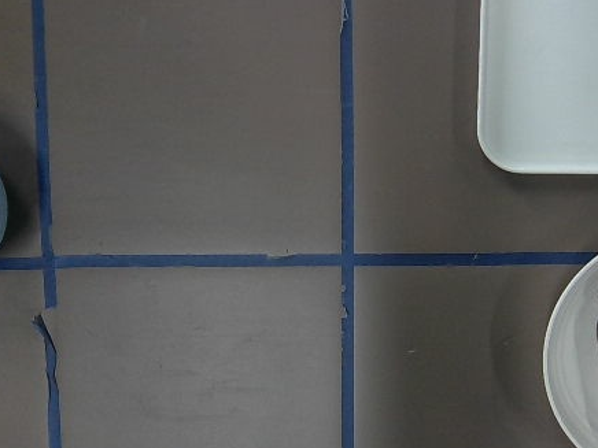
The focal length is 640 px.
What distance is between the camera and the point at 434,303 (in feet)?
1.623

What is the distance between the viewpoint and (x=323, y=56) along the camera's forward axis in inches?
19.57

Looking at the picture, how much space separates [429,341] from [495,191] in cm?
12.9

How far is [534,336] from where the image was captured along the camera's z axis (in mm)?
488

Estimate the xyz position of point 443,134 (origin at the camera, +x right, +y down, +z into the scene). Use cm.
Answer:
(11.2, -6.9, 49.0)

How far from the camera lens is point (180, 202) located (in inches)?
20.09

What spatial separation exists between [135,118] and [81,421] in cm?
24.8

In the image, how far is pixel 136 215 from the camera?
1.685 feet

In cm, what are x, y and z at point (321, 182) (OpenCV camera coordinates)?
(1.8, -3.2, 50.0)

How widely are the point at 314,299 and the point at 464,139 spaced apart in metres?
0.171

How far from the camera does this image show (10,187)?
52.2cm

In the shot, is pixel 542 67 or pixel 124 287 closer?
pixel 542 67

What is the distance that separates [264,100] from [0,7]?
0.218 metres

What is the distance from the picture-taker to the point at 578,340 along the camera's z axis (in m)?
0.478

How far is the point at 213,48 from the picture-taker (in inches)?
19.86

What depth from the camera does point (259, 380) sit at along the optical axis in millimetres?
509

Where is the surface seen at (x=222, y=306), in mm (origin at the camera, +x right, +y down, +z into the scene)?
(-60, 66, 509)

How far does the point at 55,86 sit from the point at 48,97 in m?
0.010

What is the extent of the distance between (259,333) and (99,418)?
149 mm
